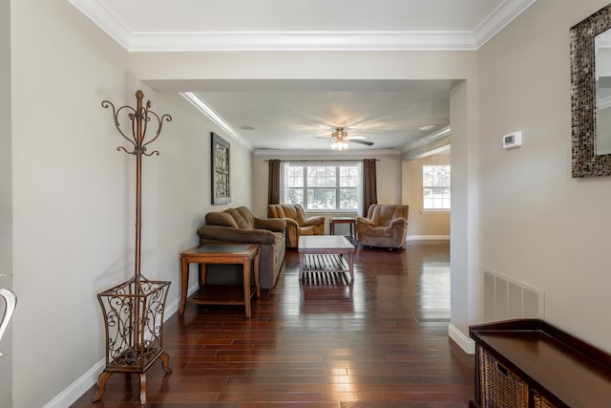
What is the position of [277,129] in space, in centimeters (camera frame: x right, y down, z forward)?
(-50, -132, 518)

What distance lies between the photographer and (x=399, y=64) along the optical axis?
225 cm

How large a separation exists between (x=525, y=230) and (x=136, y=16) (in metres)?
2.92

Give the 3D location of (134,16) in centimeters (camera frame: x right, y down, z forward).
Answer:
(-118, -129, 201)

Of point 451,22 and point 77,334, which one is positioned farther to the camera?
point 451,22

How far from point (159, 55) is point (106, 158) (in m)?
0.91

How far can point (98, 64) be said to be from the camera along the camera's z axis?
1900 millimetres

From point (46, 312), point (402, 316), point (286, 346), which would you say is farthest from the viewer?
point (402, 316)

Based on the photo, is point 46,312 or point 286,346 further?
point 286,346

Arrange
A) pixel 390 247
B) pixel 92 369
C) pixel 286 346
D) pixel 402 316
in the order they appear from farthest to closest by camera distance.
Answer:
pixel 390 247
pixel 402 316
pixel 286 346
pixel 92 369

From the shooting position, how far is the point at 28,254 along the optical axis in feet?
4.69

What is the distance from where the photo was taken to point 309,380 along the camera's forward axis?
1918 mm

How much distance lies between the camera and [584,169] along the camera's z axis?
1369 millimetres

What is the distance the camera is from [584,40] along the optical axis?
1375mm

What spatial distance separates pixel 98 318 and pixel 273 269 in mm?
2057

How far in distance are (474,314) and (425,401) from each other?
0.85m

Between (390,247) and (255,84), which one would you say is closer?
(255,84)

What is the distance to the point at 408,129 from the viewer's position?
207 inches

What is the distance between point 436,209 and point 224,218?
6.01 m

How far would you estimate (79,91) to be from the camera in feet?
5.70

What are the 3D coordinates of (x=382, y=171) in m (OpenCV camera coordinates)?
(2.04, -0.86, 7.73)

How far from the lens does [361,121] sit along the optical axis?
4.66 m

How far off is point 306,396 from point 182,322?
5.28 feet
